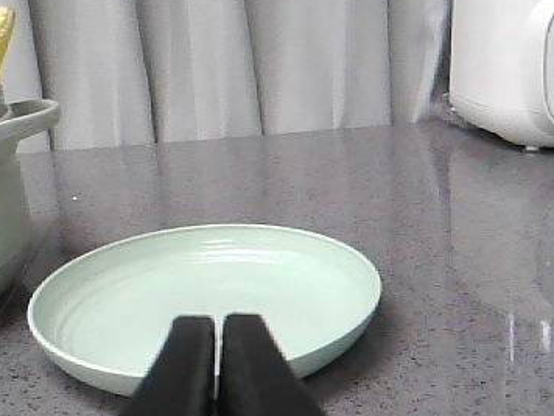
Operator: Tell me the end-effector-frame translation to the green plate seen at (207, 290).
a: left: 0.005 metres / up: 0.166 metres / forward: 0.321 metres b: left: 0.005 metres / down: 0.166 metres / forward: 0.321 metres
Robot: b
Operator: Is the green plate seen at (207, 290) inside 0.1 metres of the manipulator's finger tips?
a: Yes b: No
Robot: b
